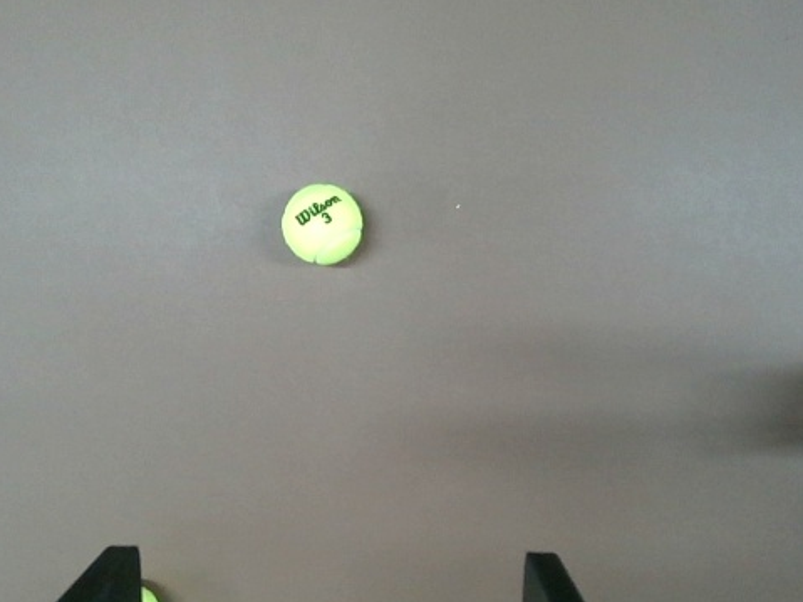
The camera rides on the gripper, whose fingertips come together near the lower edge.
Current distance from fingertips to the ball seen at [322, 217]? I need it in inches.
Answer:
~16.1 in
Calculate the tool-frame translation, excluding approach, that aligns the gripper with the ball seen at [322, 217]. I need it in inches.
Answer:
1.3 in left, 5.2 in up
